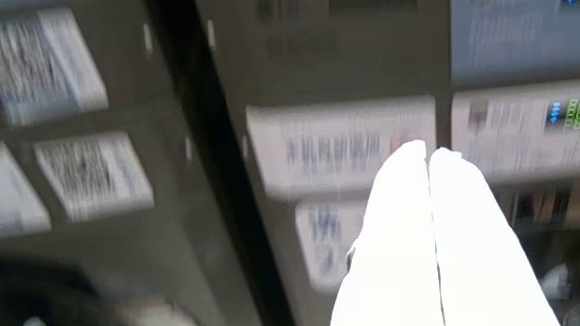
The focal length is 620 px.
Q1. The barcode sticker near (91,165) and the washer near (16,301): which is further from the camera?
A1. the washer

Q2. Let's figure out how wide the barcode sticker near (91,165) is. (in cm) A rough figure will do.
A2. approximately 10 centimetres

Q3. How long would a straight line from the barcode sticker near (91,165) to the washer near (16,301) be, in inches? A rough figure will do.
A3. approximately 11 inches

